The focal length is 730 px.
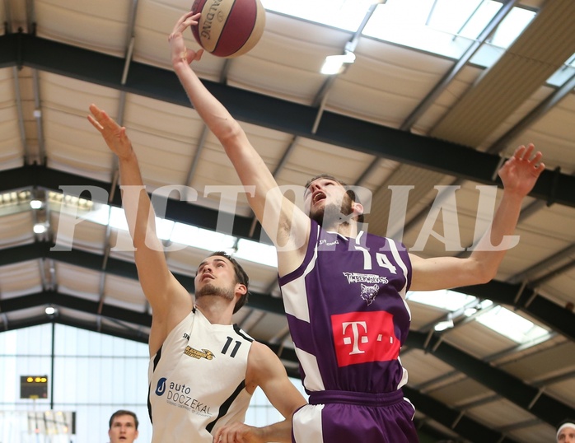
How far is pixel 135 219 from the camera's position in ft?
14.3

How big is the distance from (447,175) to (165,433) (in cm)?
962

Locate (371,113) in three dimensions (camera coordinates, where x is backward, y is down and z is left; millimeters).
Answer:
(-12281, -1834, -1415)

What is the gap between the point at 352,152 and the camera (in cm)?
1325

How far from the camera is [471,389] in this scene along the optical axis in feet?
79.8

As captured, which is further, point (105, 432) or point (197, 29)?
point (105, 432)

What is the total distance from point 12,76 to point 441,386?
17.9 m

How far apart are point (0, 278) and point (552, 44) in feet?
69.9

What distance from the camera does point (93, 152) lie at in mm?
16703

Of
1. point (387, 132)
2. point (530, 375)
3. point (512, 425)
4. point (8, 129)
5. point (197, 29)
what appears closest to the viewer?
point (197, 29)

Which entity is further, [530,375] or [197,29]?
[530,375]

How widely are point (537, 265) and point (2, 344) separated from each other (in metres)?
21.2

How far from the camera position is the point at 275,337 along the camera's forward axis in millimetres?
26000

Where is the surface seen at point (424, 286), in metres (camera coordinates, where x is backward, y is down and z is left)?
(-3.47, 0.31, -0.66)

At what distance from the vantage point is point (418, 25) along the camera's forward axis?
10320mm

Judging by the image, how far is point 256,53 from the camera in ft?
37.8

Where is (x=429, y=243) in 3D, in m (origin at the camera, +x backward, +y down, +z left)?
(-15.55, 0.47, -3.05)

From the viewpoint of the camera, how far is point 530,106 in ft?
36.5

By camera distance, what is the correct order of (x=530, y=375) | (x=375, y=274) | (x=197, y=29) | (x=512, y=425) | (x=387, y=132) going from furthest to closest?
(x=512, y=425) → (x=530, y=375) → (x=387, y=132) → (x=197, y=29) → (x=375, y=274)

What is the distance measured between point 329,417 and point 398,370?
0.38 metres

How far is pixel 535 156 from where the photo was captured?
3.48m

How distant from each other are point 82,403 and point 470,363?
14618 millimetres

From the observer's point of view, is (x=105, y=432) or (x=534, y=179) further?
(x=105, y=432)
